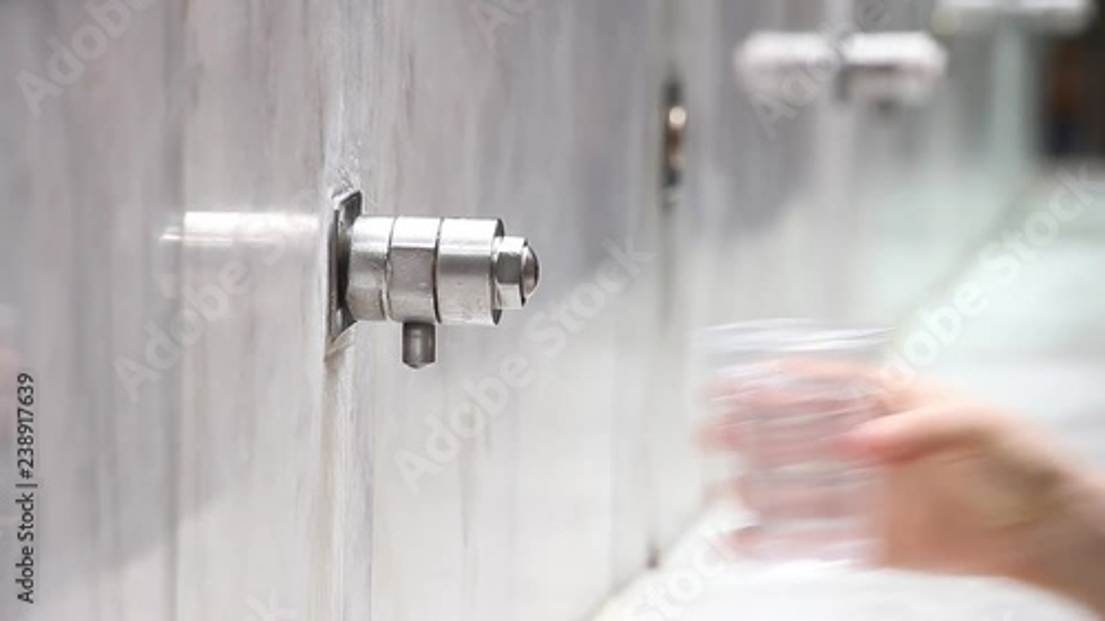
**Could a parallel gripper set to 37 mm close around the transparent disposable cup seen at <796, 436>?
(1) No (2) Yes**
1

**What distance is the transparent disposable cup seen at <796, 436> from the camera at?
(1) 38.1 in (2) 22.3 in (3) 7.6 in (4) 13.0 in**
1

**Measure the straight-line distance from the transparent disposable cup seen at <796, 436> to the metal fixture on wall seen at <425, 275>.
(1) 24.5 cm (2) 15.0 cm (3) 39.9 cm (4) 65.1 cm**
2

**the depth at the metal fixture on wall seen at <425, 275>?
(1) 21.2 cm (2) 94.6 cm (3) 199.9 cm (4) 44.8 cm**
2

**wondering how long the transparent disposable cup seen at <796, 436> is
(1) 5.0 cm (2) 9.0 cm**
2

